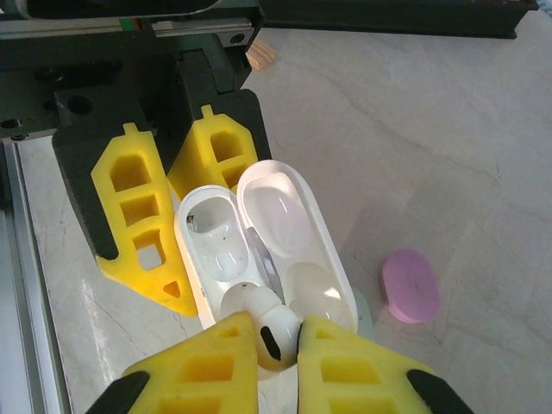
Planning a pinch grasp on the purple pebble-like case: how wide is it in mm? A rough figure will do. 43 millimeters.
How far is the purple pebble-like case from where the picture was taken in mm? A rough figure will do. 273 millimeters.
